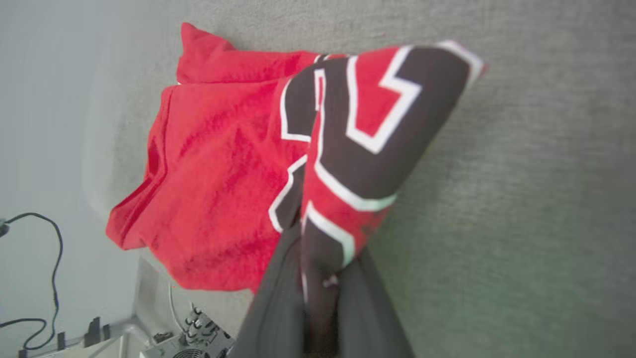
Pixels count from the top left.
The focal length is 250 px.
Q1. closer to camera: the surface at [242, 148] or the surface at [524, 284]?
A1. the surface at [524, 284]

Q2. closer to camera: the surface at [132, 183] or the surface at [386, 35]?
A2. the surface at [386, 35]

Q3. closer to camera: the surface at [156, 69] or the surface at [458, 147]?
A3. the surface at [458, 147]

